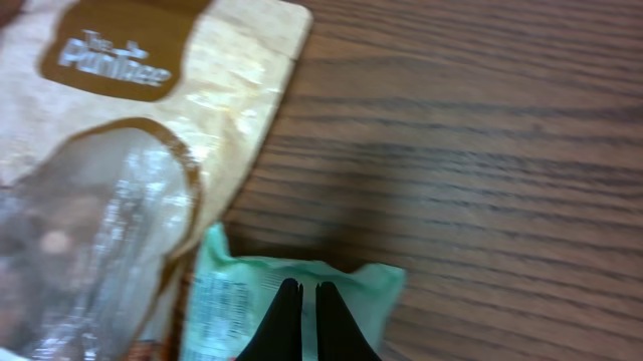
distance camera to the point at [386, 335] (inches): 5.2
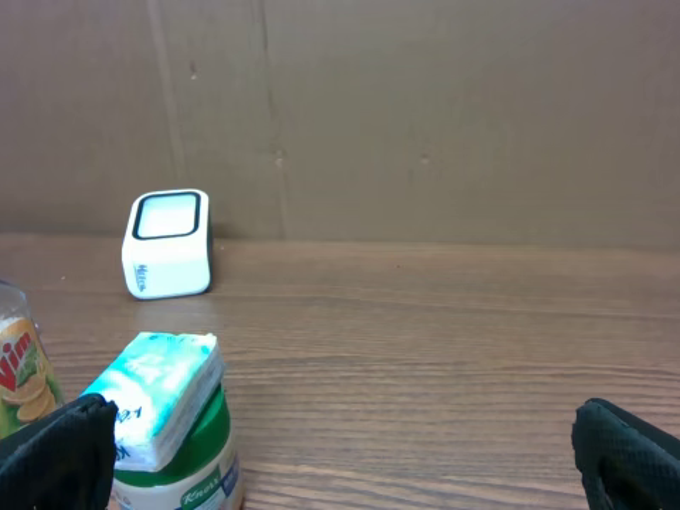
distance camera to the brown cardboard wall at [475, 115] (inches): 21.4
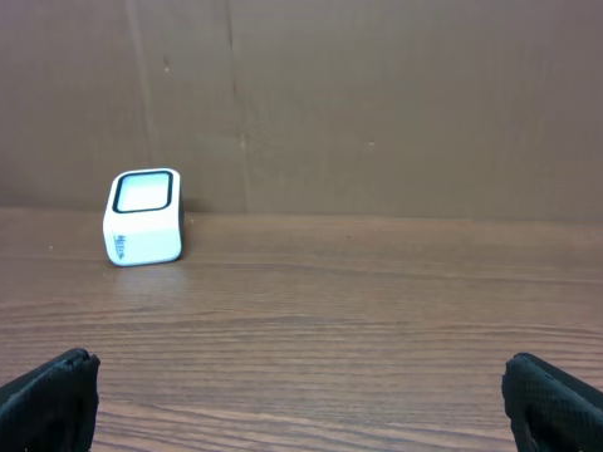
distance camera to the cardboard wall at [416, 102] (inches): 21.6
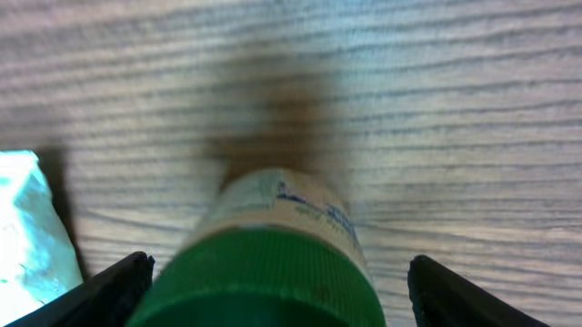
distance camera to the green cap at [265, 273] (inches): 2.3
